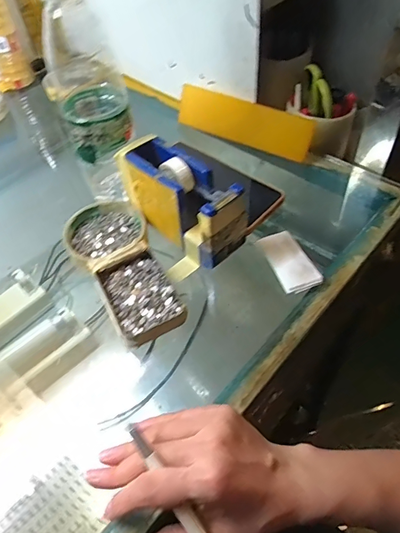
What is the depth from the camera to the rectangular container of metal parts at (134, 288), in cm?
38.3
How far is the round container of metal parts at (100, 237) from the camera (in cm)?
42.6
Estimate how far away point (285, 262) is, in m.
0.40
